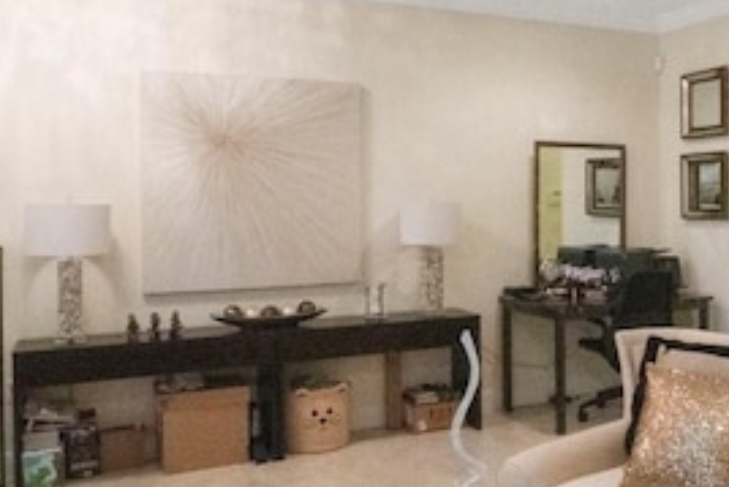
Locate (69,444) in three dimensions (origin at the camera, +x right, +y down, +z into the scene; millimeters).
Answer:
(-1380, 974, 4255)

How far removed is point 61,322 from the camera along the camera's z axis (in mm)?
4300

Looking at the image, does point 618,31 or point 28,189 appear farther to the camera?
point 618,31

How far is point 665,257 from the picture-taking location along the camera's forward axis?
4.94 m

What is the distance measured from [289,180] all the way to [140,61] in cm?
97

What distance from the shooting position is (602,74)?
528 centimetres

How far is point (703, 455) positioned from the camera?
2095 millimetres

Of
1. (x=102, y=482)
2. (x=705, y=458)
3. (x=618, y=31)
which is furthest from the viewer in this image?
(x=618, y=31)

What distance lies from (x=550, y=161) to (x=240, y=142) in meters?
1.99

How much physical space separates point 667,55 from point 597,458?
3.77 metres

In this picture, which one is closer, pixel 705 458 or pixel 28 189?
pixel 705 458

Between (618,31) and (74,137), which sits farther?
(618,31)

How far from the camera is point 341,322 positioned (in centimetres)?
457

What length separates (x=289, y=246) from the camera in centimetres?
464

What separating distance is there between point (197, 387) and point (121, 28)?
190cm

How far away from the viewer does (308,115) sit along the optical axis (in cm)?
465

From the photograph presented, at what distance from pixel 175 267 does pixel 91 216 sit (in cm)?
55

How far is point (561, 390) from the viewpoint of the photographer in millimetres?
4561

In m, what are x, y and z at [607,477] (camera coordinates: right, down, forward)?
(0.75, 0.71, 2.35)

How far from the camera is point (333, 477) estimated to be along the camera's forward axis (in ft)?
13.2

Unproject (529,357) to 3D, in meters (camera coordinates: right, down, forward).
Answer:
(1.11, 0.75, 5.15)

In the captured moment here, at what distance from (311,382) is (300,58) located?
1839 millimetres

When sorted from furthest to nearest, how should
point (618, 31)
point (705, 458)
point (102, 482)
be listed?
point (618, 31)
point (102, 482)
point (705, 458)
